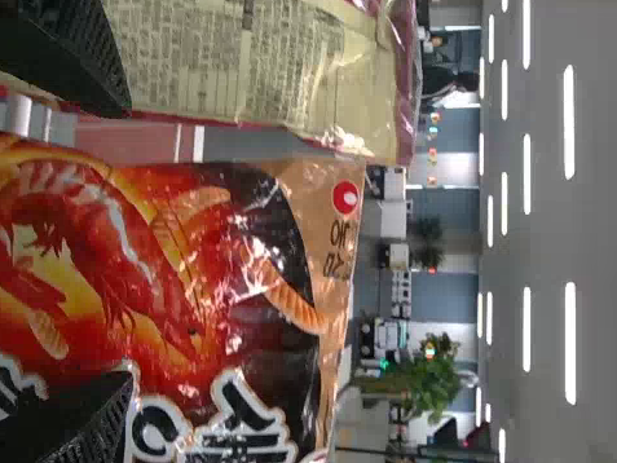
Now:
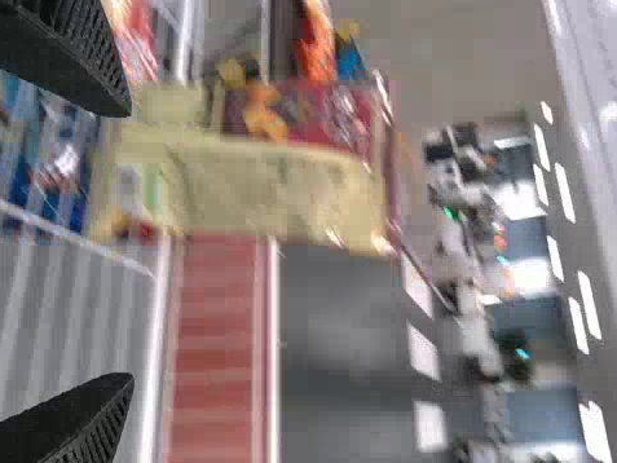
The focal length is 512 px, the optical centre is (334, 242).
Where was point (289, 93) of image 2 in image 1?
out of view
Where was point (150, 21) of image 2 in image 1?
out of view
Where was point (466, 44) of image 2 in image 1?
out of view
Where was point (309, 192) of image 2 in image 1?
[280, 58]
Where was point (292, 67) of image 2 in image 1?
out of view
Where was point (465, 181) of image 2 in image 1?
hidden
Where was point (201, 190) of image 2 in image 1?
hidden
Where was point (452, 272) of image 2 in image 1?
hidden
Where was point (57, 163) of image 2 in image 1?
out of view
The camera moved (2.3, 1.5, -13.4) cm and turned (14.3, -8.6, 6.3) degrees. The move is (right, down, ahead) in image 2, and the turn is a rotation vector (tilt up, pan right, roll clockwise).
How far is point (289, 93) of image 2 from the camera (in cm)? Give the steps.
Same point in image 1: out of view, so can't triangulate
Depth by eye ≈ 39.1 cm
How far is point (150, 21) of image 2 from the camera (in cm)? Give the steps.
Same point in image 1: out of view, so can't triangulate
Depth by eye ≈ 49.7 cm
